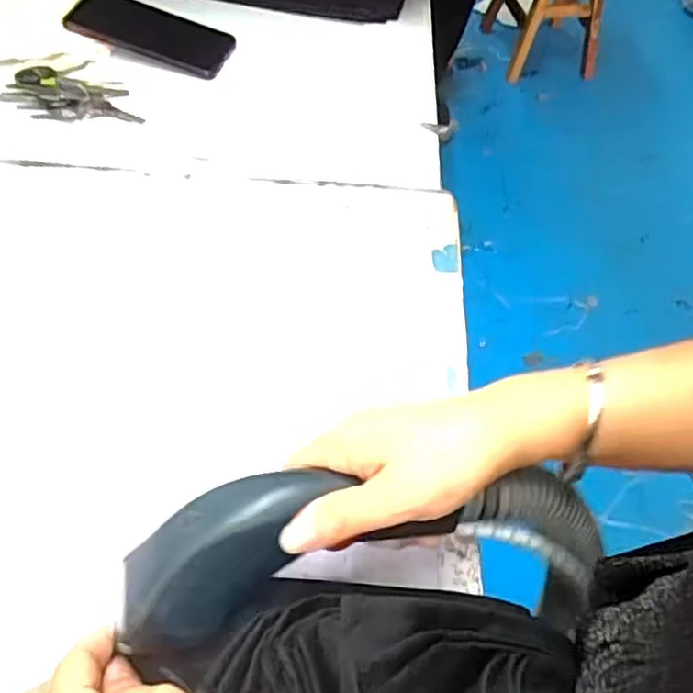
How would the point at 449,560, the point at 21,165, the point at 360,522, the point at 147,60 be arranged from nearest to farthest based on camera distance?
the point at 360,522
the point at 449,560
the point at 21,165
the point at 147,60

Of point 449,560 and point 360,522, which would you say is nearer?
point 360,522

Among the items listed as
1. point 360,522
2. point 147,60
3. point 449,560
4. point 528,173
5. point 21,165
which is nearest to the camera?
point 360,522

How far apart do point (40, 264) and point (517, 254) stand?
156.2 cm

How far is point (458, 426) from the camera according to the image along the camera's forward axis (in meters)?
0.342

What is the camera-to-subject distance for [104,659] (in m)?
0.345

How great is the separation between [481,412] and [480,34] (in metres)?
2.406

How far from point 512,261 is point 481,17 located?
1032 mm

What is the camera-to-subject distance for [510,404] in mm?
346

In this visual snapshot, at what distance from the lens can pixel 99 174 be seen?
23.93 inches

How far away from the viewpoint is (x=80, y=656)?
33.4 centimetres

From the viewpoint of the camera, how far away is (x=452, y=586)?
0.416m

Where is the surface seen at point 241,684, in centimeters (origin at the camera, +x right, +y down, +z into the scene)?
(-4.4, 14.3, 28.9)

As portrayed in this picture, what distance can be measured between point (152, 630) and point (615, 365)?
0.886 feet

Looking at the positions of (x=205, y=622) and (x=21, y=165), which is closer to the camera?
(x=205, y=622)

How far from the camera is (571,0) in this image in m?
2.129

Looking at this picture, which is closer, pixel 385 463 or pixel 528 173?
pixel 385 463

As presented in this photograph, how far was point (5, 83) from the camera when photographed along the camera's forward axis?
0.658 m

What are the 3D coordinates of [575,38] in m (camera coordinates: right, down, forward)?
(0.791, -1.062, 2.254)

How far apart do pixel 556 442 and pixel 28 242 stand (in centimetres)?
51.9

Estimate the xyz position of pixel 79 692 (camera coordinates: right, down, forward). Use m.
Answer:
(-0.122, 0.158, 0.312)

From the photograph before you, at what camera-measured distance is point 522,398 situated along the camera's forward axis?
0.349 m

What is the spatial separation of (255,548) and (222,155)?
411 millimetres
